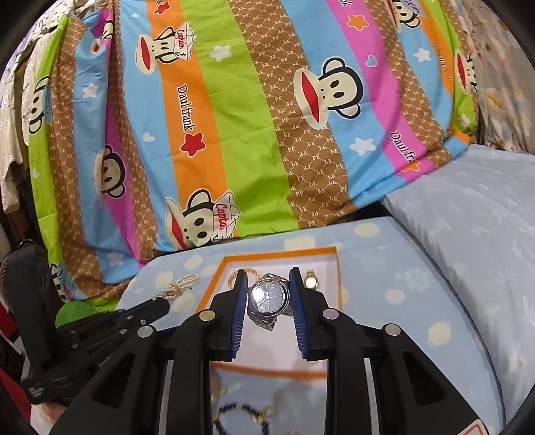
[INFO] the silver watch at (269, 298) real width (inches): 1
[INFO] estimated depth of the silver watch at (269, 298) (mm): 114
